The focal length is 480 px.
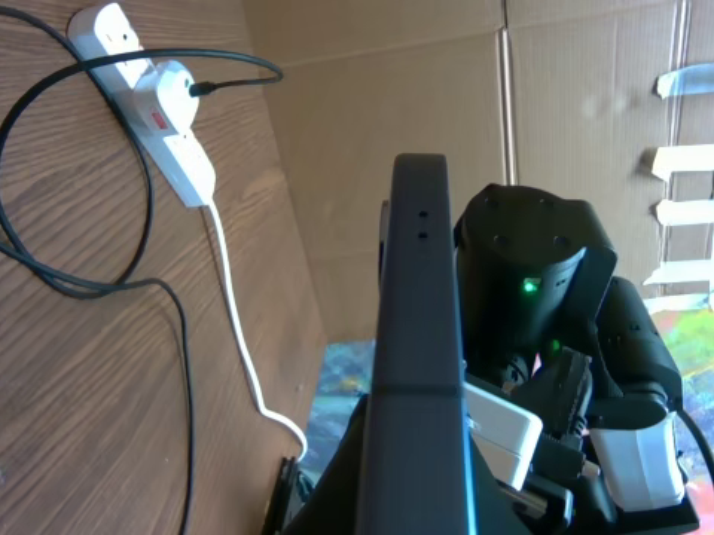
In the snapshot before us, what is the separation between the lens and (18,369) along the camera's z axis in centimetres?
31.2

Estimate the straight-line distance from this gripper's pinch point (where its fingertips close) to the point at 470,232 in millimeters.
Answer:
141

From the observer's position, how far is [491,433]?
0.15 meters

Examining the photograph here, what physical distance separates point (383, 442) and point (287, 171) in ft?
3.06

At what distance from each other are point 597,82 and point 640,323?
756 mm

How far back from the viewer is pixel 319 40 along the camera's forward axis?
2.847 feet

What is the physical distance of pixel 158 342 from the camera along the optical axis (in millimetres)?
463

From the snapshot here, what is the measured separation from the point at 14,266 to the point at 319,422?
2.661ft

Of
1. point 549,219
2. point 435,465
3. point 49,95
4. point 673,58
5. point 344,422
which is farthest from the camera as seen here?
point 344,422

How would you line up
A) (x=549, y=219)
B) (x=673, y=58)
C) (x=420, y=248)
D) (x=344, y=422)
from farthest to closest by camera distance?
(x=344, y=422), (x=673, y=58), (x=549, y=219), (x=420, y=248)

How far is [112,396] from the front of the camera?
0.39 m

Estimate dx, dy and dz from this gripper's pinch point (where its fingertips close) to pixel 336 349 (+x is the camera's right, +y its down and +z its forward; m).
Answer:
(-0.050, 0.159, 1.042)

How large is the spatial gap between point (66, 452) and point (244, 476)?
11.61 inches

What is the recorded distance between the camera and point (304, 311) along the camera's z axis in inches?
37.84

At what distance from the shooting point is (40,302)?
336 mm

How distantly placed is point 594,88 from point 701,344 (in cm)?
66.6

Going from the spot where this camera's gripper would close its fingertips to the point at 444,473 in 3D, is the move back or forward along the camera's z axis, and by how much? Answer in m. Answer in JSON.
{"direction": "back", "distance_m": 0.031}

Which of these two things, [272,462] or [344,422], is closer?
[272,462]

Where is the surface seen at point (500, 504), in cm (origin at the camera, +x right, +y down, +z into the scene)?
(2.3, 3.8, 7.5)

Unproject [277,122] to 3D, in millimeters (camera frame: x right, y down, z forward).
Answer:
(-149, -274, 927)

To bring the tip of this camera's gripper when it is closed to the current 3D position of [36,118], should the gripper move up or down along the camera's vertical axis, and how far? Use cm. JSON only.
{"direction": "up", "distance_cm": 14.1}

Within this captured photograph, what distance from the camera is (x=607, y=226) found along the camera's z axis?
972 mm

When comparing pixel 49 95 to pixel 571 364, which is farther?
pixel 49 95

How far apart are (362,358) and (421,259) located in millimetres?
1074

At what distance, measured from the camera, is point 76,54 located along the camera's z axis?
15.96 inches

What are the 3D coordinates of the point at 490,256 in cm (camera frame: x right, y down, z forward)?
(5.9, -0.5, 21.0)

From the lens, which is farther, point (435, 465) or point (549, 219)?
point (549, 219)
